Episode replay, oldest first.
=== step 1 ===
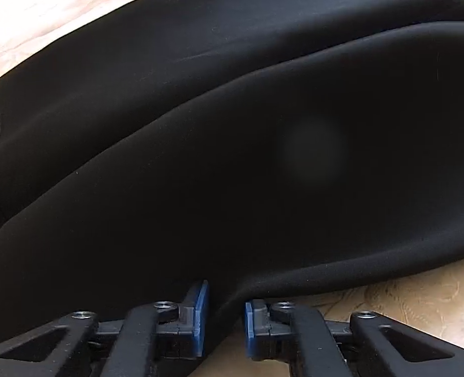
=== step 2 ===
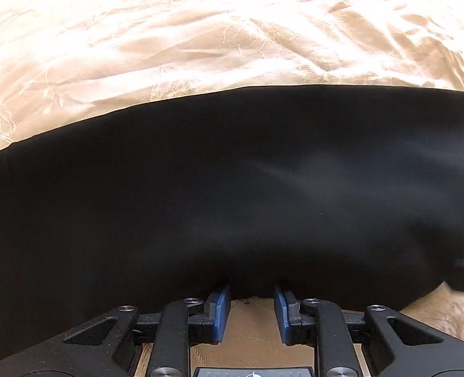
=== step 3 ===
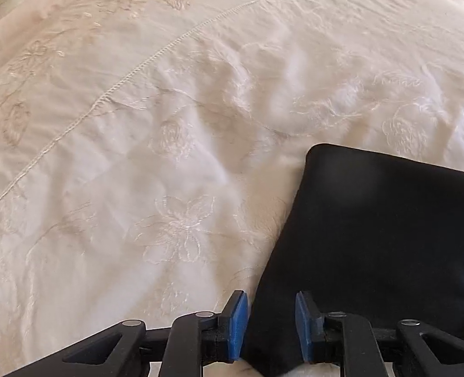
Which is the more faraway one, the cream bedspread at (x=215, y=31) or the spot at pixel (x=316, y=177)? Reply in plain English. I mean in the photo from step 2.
The cream bedspread at (x=215, y=31), by depth.
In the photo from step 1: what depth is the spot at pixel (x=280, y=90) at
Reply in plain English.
Estimated at 6.1 in.
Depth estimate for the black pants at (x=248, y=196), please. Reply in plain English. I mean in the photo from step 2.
About 6.1 in from the camera.
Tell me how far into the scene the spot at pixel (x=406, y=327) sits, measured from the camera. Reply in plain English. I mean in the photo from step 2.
It's roughly 2.9 in from the lens.
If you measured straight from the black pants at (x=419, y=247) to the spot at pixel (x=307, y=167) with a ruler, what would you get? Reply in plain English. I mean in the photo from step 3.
About 4.9 in apart.
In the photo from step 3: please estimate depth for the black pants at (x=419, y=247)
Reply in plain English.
Depth: 9.3 in.
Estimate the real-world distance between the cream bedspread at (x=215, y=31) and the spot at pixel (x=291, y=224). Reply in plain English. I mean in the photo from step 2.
Straight line: 7.1 in.
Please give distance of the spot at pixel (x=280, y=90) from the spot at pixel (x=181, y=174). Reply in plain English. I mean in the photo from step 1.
I'd say 2.2 in.
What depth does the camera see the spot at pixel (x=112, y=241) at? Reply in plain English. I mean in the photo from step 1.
Around 6.2 in.
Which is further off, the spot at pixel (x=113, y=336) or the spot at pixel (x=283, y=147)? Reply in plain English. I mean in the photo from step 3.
Looks like the spot at pixel (x=283, y=147).
